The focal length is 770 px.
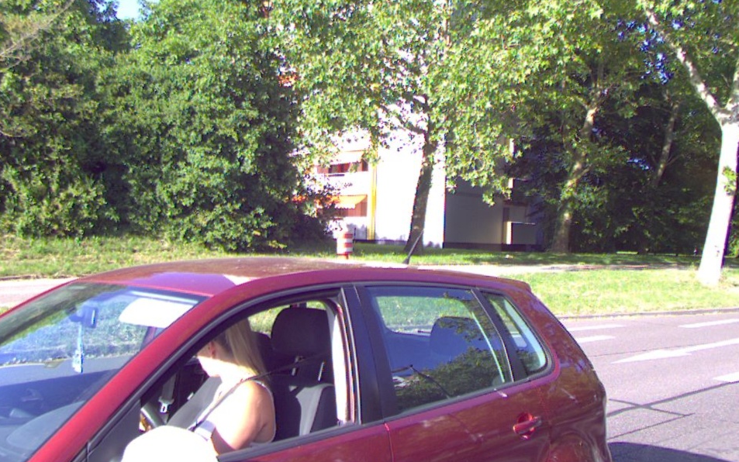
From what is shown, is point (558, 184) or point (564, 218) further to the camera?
point (558, 184)

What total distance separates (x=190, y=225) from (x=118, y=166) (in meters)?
2.76

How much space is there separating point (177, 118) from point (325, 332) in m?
19.0

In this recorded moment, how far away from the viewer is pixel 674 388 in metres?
8.81

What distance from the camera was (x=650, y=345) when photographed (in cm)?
1254

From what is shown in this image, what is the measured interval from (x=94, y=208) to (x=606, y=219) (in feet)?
90.9

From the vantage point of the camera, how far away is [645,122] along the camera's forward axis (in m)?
43.3

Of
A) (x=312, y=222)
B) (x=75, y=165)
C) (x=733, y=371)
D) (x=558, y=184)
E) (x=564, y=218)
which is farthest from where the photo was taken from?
(x=558, y=184)

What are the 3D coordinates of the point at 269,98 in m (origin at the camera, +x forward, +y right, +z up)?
(24.29, -3.23, 4.04)

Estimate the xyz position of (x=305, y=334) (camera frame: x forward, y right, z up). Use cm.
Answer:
(400, -34, -52)

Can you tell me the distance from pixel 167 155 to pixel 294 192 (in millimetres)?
5499

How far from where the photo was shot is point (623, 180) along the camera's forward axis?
139 ft

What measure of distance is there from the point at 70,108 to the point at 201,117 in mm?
3687

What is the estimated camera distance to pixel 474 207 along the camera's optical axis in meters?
48.2

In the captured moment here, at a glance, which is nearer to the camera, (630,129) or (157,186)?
(157,186)

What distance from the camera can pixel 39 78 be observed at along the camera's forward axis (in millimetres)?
20907

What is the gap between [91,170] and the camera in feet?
77.0

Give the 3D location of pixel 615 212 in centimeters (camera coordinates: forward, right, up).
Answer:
(4153, 1247, 92)

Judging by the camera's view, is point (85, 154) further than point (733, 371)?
Yes

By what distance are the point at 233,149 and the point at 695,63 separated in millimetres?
17135

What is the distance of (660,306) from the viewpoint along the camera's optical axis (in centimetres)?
1860

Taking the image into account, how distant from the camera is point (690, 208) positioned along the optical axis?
4137 cm

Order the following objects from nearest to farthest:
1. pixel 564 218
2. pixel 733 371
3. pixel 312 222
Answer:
pixel 733 371 → pixel 312 222 → pixel 564 218
